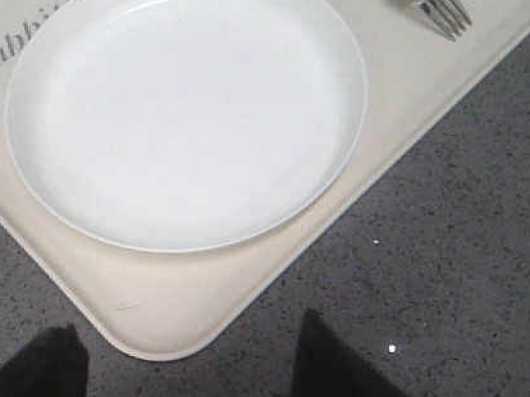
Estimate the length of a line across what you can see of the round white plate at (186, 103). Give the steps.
Real size: about 18.4 cm
Edge pixels: (10, 149), (361, 61)
Size in pixels = sqrt((361 - 10)^2 + (149 - 61)^2) = 362 px
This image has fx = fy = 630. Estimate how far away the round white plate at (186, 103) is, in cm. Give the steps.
Distance from the camera = focal length * real size / size in pixels = 630 * 18.4 / 362 = 32.0 cm
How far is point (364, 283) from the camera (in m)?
0.286
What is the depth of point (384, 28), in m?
0.351
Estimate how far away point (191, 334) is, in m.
0.283
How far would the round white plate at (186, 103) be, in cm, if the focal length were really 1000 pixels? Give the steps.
Distance from the camera = focal length * real size / size in pixels = 1000 * 18.4 / 362 = 50.8 cm
